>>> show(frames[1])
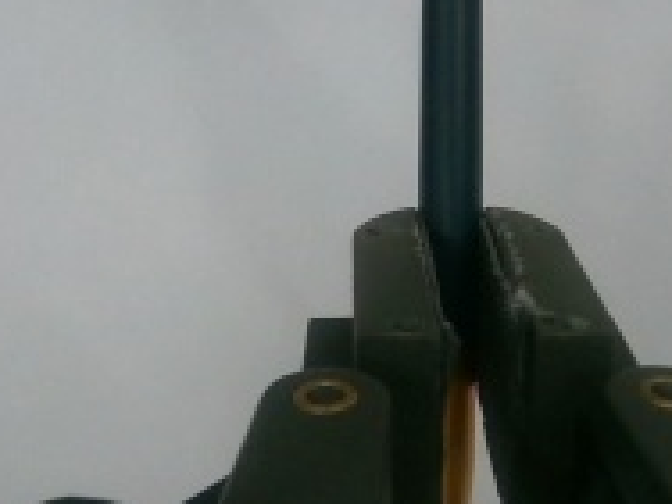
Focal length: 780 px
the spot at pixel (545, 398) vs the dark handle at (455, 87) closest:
spot at pixel (545, 398)
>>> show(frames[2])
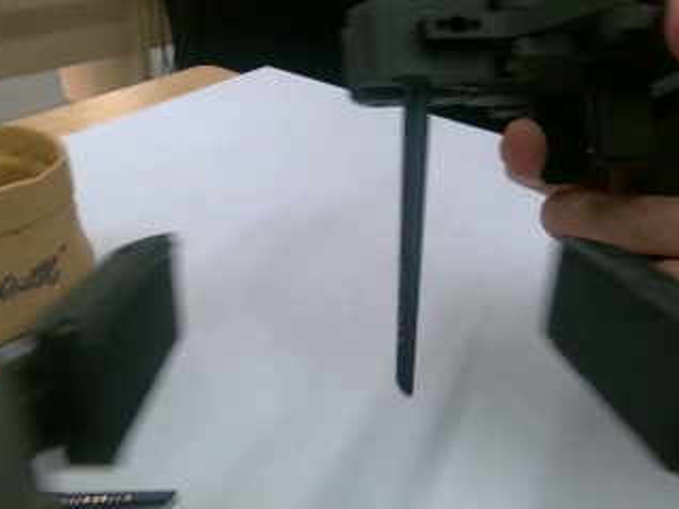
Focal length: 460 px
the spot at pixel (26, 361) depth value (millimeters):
59
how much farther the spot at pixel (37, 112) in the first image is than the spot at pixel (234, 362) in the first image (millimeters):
26
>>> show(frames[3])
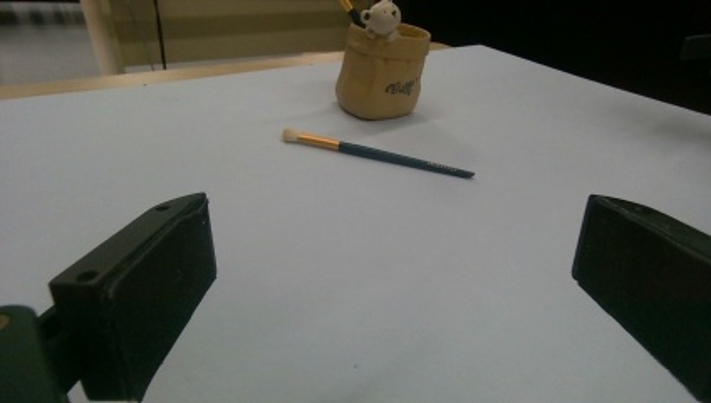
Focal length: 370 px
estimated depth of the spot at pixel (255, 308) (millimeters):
170
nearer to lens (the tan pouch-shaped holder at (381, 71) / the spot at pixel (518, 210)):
spot at pixel (518, 210)
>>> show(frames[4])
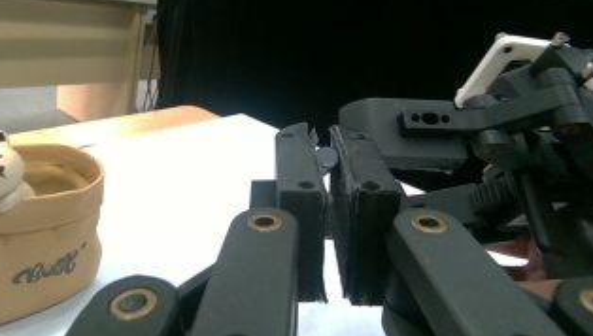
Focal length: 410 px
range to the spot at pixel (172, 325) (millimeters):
57
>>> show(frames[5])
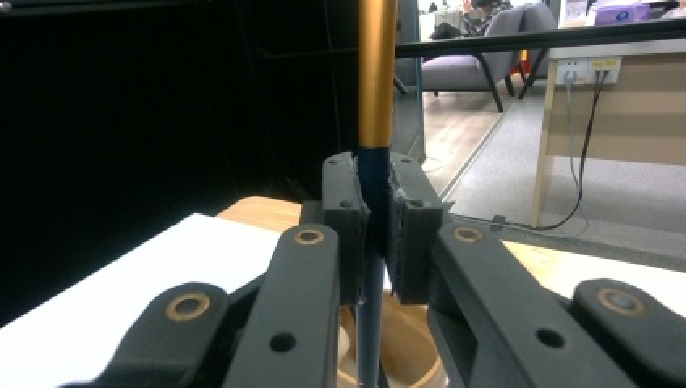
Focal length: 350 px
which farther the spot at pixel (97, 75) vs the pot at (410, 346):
spot at pixel (97, 75)
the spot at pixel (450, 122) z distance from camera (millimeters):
3006
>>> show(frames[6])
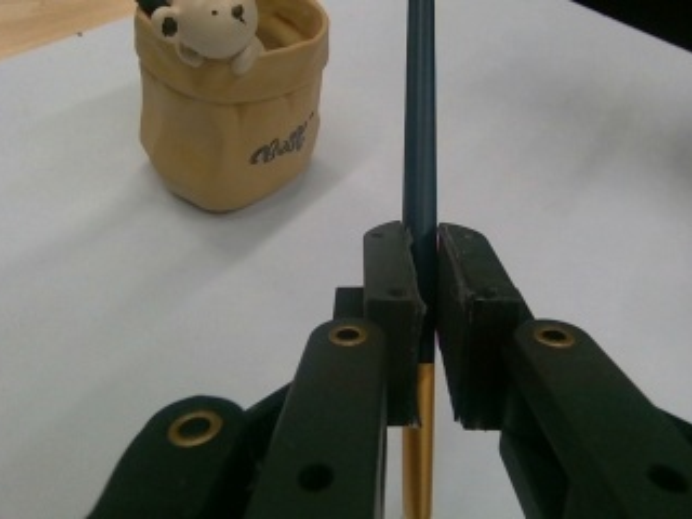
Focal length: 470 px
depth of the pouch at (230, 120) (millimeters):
189
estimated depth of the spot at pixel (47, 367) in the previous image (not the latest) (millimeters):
304
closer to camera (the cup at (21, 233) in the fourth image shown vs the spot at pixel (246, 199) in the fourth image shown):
cup at (21, 233) in the fourth image shown
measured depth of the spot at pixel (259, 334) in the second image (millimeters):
233
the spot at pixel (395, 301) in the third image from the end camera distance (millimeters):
83
